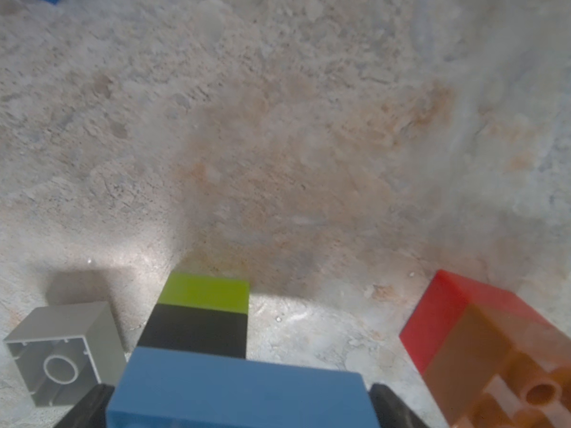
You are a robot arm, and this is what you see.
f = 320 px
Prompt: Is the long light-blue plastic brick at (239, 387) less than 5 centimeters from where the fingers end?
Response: yes

